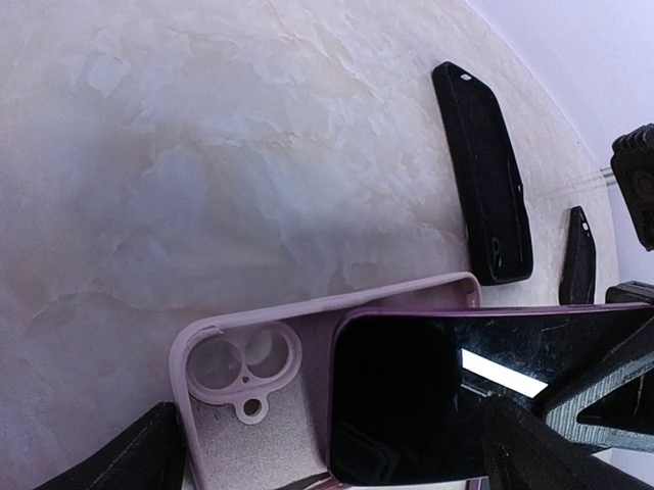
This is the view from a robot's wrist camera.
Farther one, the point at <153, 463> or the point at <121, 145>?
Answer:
the point at <121, 145>
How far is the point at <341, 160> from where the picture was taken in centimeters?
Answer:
15.6 centimeters
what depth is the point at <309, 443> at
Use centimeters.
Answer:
12.0 centimeters
